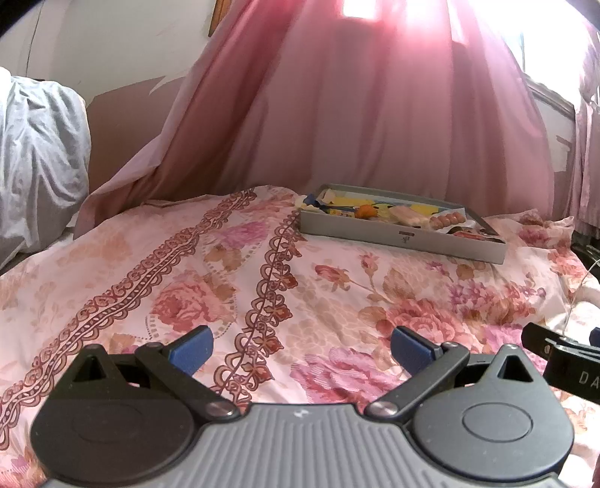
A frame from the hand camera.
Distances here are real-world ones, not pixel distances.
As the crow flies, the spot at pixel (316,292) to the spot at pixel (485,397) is 11.1 inches.
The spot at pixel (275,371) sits 9.3 inches from the camera.
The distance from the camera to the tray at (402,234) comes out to 15.7 inches.
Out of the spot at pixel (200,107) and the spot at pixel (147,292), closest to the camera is the spot at pixel (147,292).
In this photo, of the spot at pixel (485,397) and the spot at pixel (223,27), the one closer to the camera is the spot at pixel (485,397).
